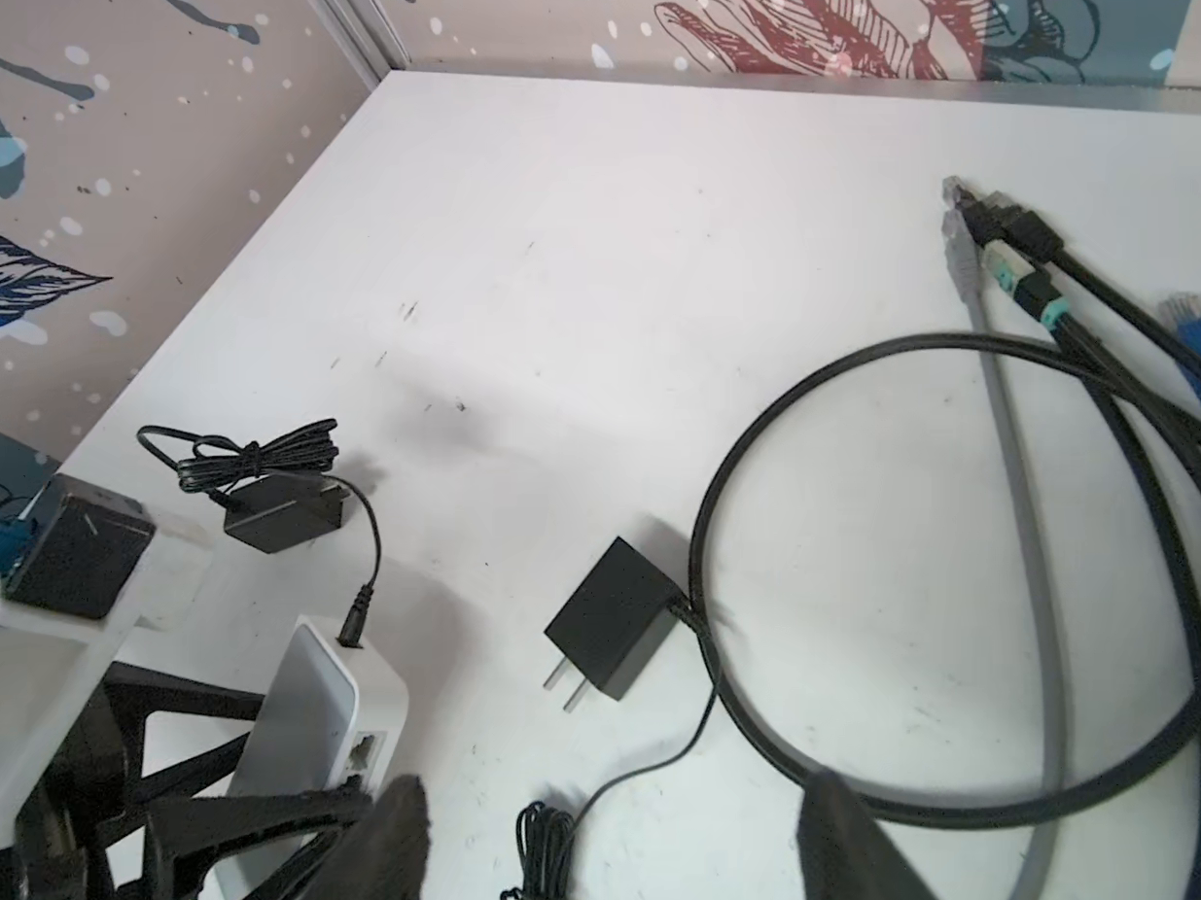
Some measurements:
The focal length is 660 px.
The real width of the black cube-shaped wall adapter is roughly 5 centimetres.
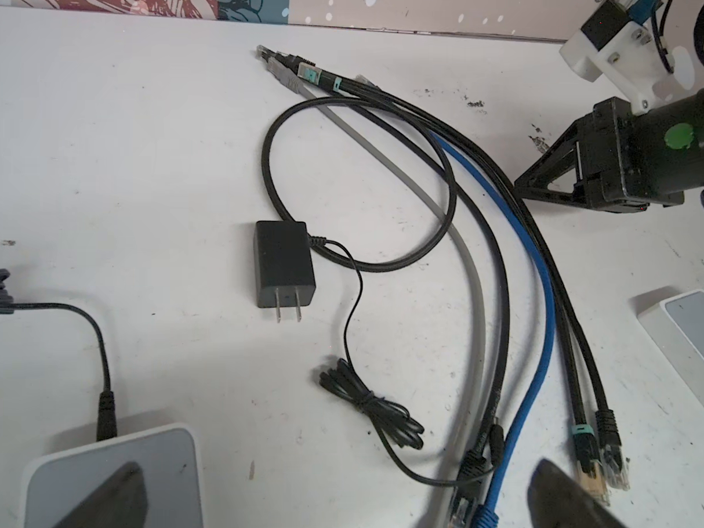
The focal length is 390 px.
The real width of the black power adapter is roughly 4 centimetres.
